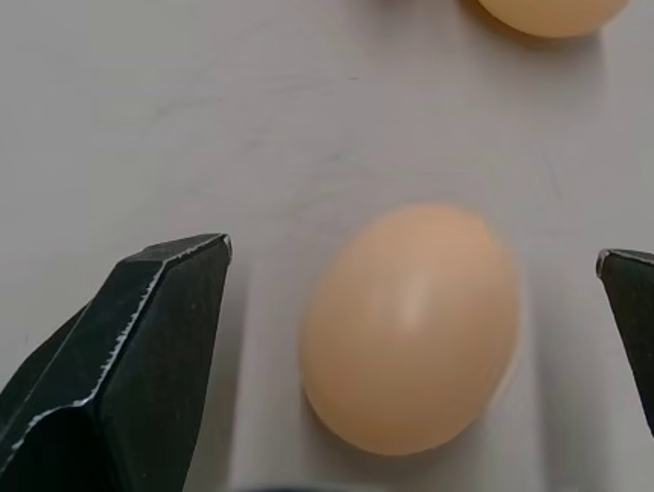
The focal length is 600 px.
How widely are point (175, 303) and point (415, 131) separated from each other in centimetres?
8.5

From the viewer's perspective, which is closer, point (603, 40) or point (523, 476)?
point (523, 476)

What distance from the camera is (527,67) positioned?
0.155 m

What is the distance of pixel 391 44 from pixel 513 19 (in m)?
0.032

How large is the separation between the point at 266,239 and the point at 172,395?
5.5cm

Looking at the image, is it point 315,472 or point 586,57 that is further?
point 586,57

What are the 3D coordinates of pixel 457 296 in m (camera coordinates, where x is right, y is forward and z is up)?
(0.022, 0.098, -0.008)

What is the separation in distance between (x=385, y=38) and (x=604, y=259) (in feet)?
0.269

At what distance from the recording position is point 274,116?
0.448ft

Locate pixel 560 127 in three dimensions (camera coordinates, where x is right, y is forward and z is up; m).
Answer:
(0.061, 0.151, 0.031)

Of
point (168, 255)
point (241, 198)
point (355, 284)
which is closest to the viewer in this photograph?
point (168, 255)

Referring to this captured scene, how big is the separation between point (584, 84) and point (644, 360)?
9.7 centimetres

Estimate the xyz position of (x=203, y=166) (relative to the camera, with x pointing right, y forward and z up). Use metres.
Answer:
(-0.026, 0.129, 0.017)

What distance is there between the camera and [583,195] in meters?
0.146

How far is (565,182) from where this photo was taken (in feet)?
0.478

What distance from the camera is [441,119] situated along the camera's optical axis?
0.145 metres

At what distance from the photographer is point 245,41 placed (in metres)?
0.141

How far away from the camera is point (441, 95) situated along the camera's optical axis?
147 mm

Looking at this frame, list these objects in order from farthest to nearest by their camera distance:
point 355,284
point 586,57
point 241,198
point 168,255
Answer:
point 586,57, point 241,198, point 355,284, point 168,255

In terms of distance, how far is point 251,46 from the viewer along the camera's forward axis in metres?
0.141

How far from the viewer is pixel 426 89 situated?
0.147 meters

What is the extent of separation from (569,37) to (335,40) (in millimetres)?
69
